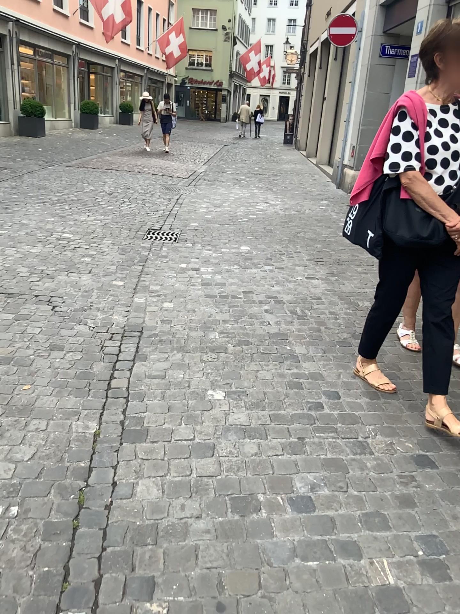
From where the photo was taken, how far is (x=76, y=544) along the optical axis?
1.61m

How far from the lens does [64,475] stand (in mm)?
1909

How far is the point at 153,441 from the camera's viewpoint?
7.05 ft

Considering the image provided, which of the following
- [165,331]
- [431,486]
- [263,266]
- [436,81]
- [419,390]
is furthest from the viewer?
[263,266]

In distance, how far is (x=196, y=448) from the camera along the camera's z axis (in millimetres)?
2115

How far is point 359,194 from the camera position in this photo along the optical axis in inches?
95.5

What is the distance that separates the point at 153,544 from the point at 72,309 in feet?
7.05

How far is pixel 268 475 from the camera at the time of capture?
6.49 ft

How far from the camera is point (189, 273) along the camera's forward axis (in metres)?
4.38

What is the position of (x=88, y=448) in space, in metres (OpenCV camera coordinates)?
(-0.57, 0.60, 2.07)

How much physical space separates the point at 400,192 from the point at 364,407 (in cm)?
103

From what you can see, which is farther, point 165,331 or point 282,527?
point 165,331

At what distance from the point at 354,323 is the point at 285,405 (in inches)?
49.3

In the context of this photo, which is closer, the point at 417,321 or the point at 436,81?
the point at 436,81

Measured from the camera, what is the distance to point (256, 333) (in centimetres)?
328

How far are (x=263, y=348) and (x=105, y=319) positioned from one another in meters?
1.08

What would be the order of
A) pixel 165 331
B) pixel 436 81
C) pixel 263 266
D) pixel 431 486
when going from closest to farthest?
pixel 431 486, pixel 436 81, pixel 165 331, pixel 263 266

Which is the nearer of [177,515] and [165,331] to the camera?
[177,515]

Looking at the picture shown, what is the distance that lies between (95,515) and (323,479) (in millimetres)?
853

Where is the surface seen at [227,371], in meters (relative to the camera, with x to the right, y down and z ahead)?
(-0.01, 0.39, 2.77)

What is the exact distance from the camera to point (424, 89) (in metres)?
2.19

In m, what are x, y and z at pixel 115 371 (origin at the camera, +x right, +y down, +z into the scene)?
(-0.61, 0.38, 2.70)

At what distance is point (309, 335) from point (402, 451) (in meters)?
1.22
